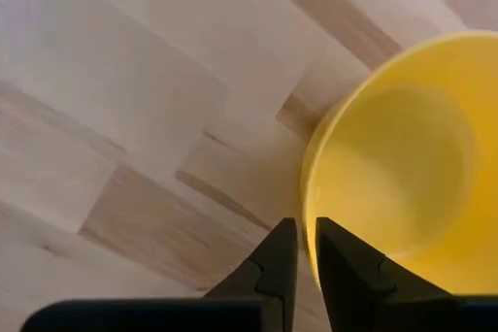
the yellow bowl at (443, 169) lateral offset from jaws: right by 7.4 centimetres
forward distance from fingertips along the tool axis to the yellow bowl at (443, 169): 5.7 centimetres
